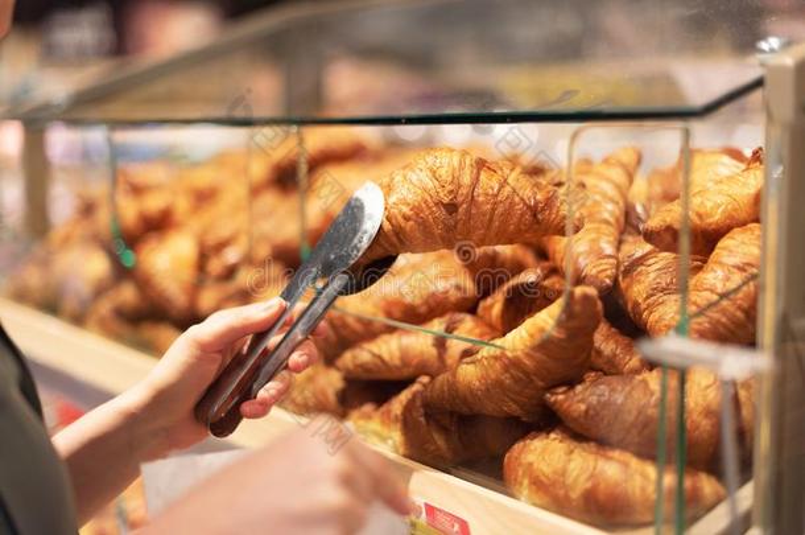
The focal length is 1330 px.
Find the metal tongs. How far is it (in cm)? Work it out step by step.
Pixel: (314, 270)
Edge pixels: (209, 428), (383, 198)
Span in the image = √((383 − 209)² + (428 − 198)²) = 288 px
Real span ≈ 20.1 cm
Distance = focal length × real span ÷ span in the image = 1330 × 20.1 ÷ 288 = 92.8 cm
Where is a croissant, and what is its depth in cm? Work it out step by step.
Pixel: (598, 481)
Edge pixels: (503, 465), (719, 499)
Span in the image = √((719 − 503)² + (499 − 465)²) = 219 px
Real span ≈ 13.9 cm
Distance = focal length × real span ÷ span in the image = 1330 × 13.9 ÷ 219 = 84.4 cm
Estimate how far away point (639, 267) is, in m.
0.861
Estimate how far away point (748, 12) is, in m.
1.030
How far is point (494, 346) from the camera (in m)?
0.883
